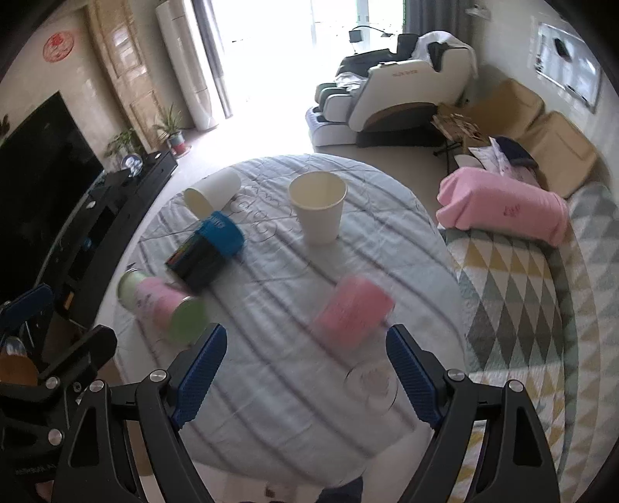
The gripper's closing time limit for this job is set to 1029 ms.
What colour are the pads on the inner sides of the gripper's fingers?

Dark blue

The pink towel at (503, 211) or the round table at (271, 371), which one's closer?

the round table

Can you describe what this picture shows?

A black gripper is held over a cloth-covered round table with several cups and containers on it, in a living room with a sofa, a massage chair and a TV.

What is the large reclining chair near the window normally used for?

It is used for sitting back and getting a massage.

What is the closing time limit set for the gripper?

1029 ms

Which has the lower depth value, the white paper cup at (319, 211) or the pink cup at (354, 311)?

the pink cup

